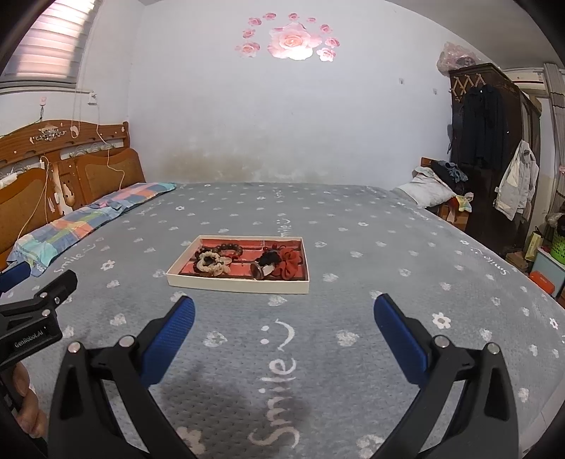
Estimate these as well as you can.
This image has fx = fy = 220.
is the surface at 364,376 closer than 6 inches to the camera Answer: no
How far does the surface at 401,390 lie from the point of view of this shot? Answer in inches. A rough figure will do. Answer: approx. 9 inches
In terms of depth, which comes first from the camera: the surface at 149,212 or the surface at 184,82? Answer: the surface at 149,212
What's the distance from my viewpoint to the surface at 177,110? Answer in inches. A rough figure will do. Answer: approx. 58 inches
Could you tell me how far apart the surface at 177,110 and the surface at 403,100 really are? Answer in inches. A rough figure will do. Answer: approx. 78 inches
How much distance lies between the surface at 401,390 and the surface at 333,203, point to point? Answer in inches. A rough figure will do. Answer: approx. 42 inches
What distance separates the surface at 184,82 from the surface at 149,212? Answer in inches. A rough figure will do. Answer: approx. 48 inches
